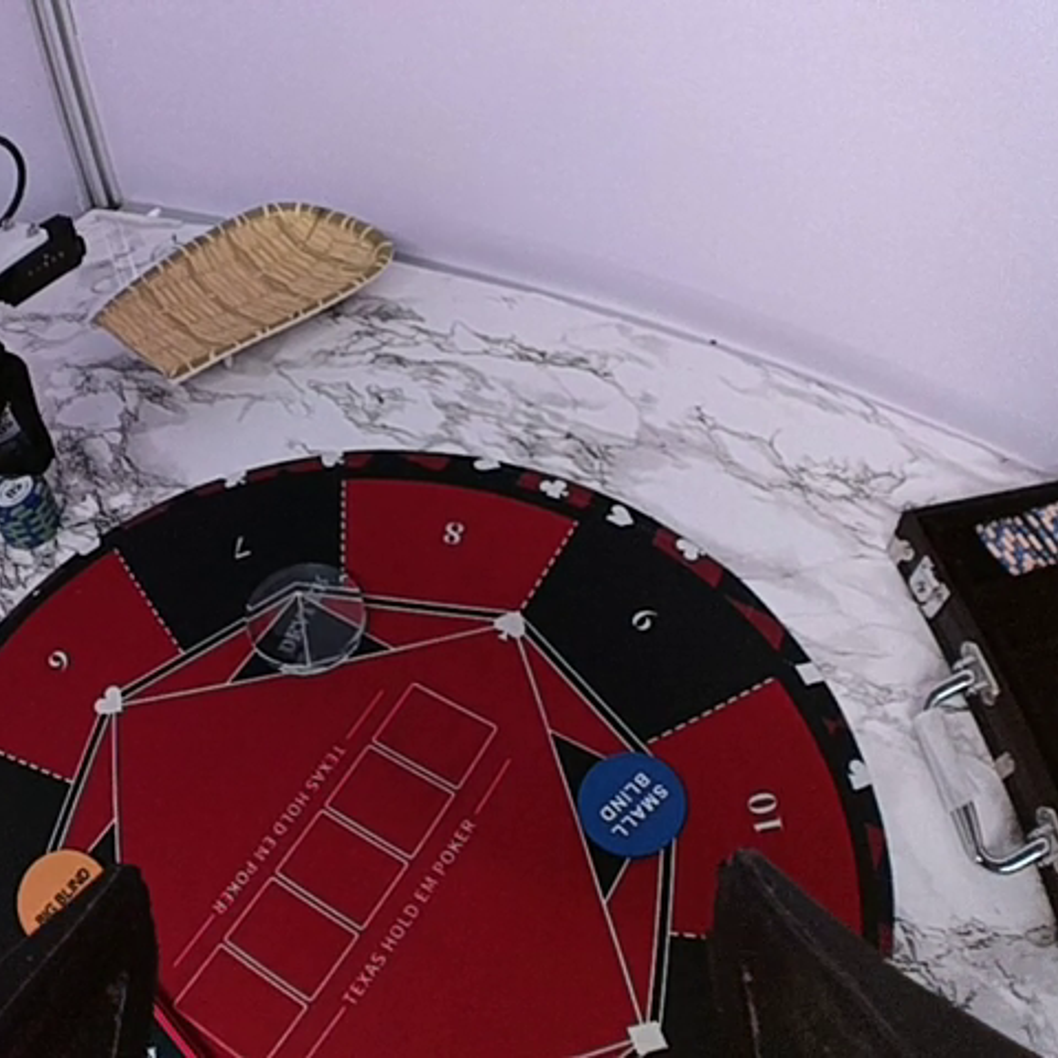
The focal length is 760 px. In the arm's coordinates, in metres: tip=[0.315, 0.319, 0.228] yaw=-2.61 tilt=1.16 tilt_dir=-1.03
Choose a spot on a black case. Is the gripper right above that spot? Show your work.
Black case: at (1034, 622)
Spot straight below the gripper: (455, 1011)
Gap right in the picture ≈ 0.325 m
Gap up in the picture ≈ 0.143 m
Picture right, in the arm's axes = (cos(yaw), sin(yaw)) = (cos(-2.61), sin(-2.61)) = (-0.862, -0.507)
Picture up, in the arm's axes = (-sin(yaw), cos(yaw)) = (0.507, -0.862)
Move = gap right × picture right + gap up × picture up = 0.325 × (-0.862, -0.507) + 0.143 × (0.507, -0.862) = (-0.208, -0.288) m
Goal = tip + move = (0.315, 0.319) + (-0.208, -0.288) = (0.107, 0.031) m
Distance to move = √((-0.208)² + (-0.288)²) = 0.355 m
Lined up (within 0.02 m)? 0.355 ≥ 0.02, so no
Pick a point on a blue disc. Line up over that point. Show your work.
Blue disc: at (633, 803)
Spot straight below the gripper: (455, 1011)
Gap right in the picture ≈ 0.079 m
Gap up in the picture ≈ 0.085 m
Picture right, in the arm's axes = (cos(yaw), sin(yaw)) = (cos(-2.61), sin(-2.61)) = (-0.862, -0.507)
Picture up, in the arm's axes = (-sin(yaw), cos(yaw)) = (0.507, -0.862)
Move = gap right × picture right + gap up × picture up = 0.079 × (-0.862, -0.507) + 0.085 × (0.507, -0.862) = (-0.025, -0.113) m
Goal = tip + move = (0.315, 0.319) + (-0.025, -0.113) = (0.290, 0.206) m
Distance to move = √((-0.025)² + (-0.113)²) = 0.116 m
Lined up to begin with (within 0.02 m)? 0.116 ≥ 0.02, so no
